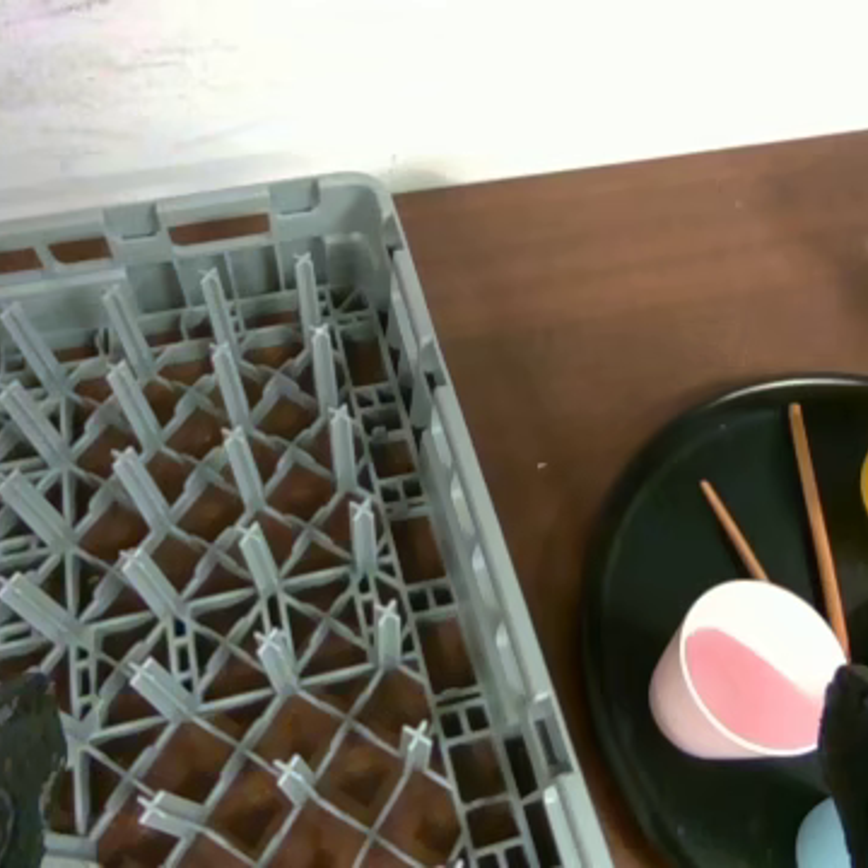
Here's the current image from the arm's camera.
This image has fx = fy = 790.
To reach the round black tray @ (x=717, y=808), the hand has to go right.
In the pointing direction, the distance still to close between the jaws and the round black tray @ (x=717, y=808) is 20.1 cm.
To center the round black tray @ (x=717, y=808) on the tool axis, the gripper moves 13.7 cm to the right and 27.1 cm down.
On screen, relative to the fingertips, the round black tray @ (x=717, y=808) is lower.
